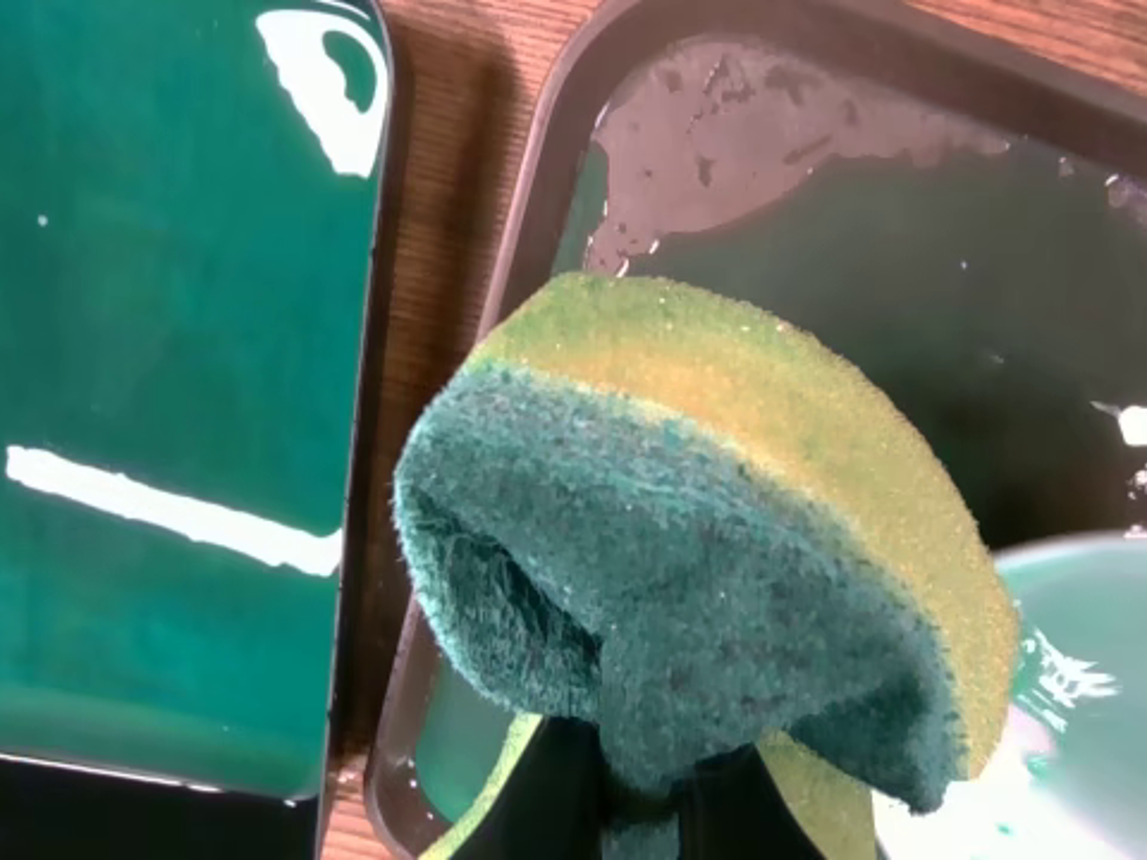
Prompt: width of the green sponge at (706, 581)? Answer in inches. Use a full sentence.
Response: The green sponge at (706, 581) measures 1.8 in across.

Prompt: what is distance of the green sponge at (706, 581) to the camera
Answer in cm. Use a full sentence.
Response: The green sponge at (706, 581) has a depth from the camera of 6.8 cm.

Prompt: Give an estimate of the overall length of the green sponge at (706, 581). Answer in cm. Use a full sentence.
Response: The length of the green sponge at (706, 581) is about 6.6 cm.

